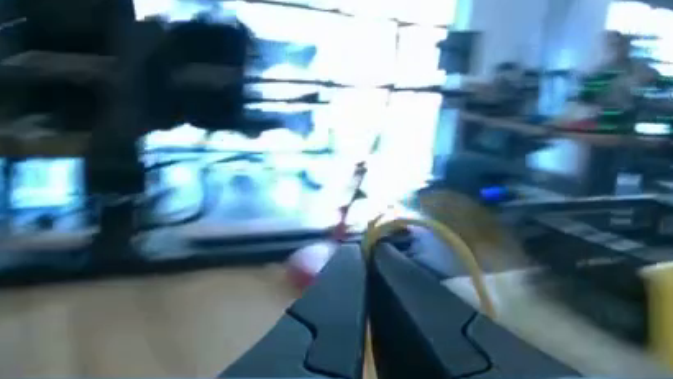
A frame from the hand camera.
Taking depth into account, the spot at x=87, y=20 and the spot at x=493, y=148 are 3.90 meters apart.
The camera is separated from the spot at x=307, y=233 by 0.79 meters.
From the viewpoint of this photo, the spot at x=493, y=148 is 3.95 meters away.
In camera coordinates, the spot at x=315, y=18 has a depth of 4.39 meters.
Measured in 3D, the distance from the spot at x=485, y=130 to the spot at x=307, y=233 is 3.40 meters.
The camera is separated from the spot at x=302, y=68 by 4.44 meters.
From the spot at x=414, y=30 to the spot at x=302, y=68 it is 0.97 meters.
